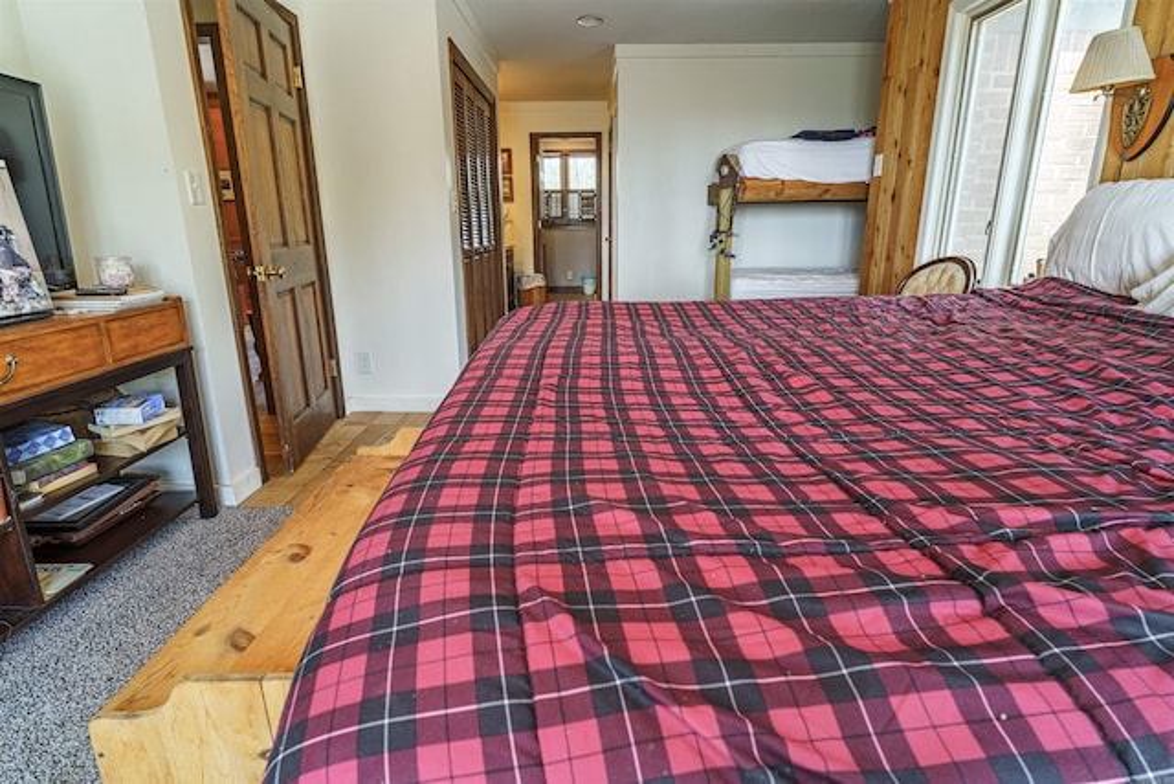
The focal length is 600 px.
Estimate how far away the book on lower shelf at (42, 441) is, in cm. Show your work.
Opposite edges: (4, 451), (71, 427)
True size ≈ 20.2 cm
Size in pixels = √((71 - 4)² + (451 - 427)²) = 71 px
Depth = focal length × true size / size in pixels = 600 × 20.2 / 71 = 170.7 cm
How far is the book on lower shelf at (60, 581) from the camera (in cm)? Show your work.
Opposite edges: (35, 569), (92, 568)
True size ≈ 16.1 cm
Size in pixels = √((92 - 35)² + (569 - 568)²) = 57 px
Depth = focal length × true size / size in pixels = 600 × 16.1 / 57 = 169.5 cm
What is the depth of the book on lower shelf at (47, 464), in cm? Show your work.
Opposite edges: (12, 478), (93, 445)
True size ≈ 24.6 cm
Size in pixels = √((93 - 12)² + (478 - 445)²) = 87 px
Depth = focal length × true size / size in pixels = 600 × 24.6 / 87 = 169.7 cm
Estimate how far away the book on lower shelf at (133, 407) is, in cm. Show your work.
Opposite edges: (93, 415), (165, 405)
True size ≈ 23.9 cm
Size in pixels = √((165 - 93)² + (415 - 405)²) = 73 px
Depth = focal length × true size / size in pixels = 600 × 23.9 / 73 = 196.4 cm
